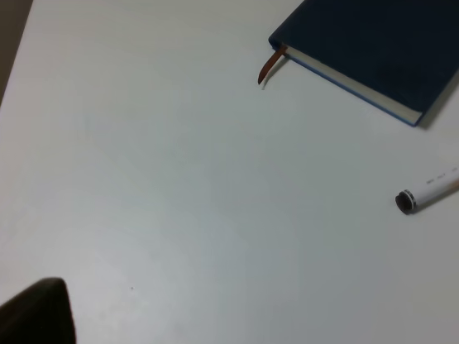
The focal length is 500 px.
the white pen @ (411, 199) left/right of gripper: right
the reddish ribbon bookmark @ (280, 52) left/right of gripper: right
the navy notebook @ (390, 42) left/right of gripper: right
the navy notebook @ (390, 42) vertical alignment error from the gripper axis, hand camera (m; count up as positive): +0.018
